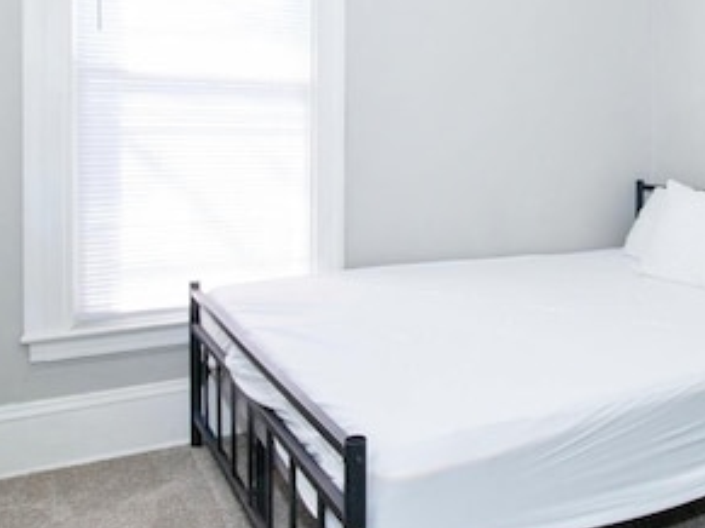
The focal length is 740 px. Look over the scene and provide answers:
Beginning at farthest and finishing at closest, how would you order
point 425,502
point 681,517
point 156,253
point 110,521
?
point 156,253, point 110,521, point 681,517, point 425,502

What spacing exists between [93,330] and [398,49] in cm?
160

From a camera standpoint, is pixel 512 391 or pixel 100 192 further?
pixel 100 192

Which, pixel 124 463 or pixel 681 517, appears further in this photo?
pixel 124 463

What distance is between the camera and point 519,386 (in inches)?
64.7

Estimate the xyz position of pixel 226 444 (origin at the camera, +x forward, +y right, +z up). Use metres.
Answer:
(2.86, -0.42, -0.63)

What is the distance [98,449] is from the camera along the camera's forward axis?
297 centimetres

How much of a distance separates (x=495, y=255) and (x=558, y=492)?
196 centimetres

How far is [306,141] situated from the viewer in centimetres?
309

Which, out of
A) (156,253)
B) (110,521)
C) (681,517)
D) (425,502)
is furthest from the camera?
(156,253)

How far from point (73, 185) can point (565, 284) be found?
1.79 meters

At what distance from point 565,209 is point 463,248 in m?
0.59

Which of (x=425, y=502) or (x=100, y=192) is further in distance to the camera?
(x=100, y=192)

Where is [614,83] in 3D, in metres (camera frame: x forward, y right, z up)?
(3.51, 1.33, 0.92)

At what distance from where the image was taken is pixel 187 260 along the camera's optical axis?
3011 millimetres

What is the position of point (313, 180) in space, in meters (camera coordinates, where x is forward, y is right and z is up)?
(3.10, -0.14, 0.35)

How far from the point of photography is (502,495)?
1500 mm

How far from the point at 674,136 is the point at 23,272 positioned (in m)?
2.86

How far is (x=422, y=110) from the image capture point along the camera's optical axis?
3.20 metres

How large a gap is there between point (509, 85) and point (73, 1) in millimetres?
1794

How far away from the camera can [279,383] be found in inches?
71.4

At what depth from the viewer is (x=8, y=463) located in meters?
2.88

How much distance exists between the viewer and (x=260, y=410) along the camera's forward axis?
195cm
